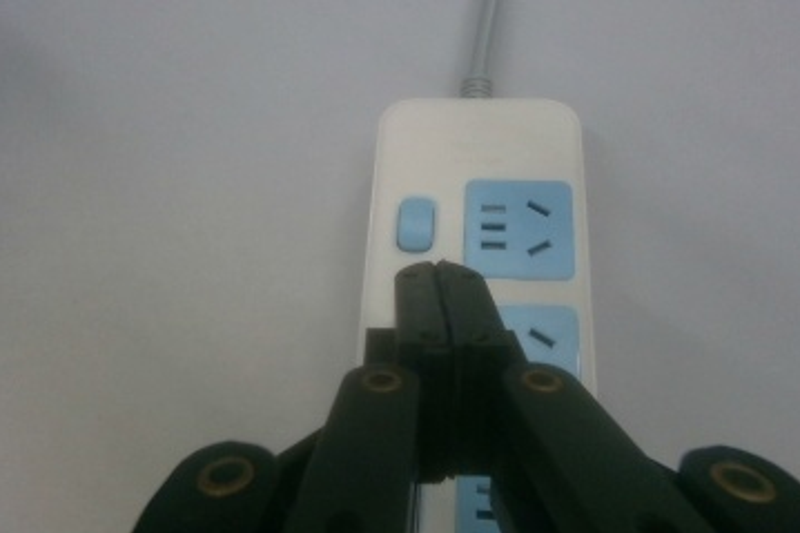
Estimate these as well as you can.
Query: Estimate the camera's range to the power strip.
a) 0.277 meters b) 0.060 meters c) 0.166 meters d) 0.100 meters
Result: c
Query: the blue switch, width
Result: 0.012 meters
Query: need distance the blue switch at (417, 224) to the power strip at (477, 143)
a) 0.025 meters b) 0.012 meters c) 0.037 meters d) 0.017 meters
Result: c
